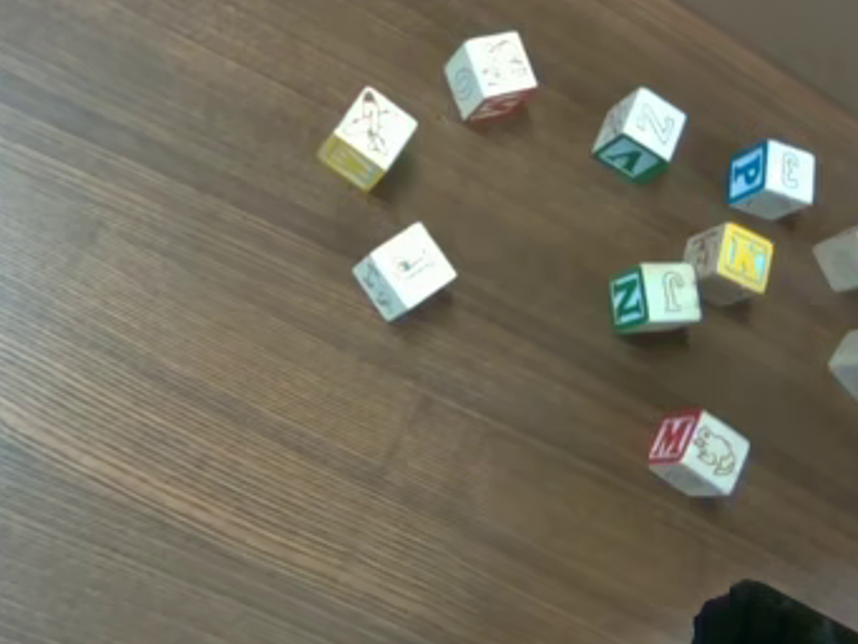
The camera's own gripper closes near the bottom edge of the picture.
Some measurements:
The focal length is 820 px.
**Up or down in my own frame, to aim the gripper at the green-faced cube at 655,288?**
Down

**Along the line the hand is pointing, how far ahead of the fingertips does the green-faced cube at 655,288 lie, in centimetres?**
29.1 centimetres

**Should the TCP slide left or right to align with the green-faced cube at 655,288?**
Right

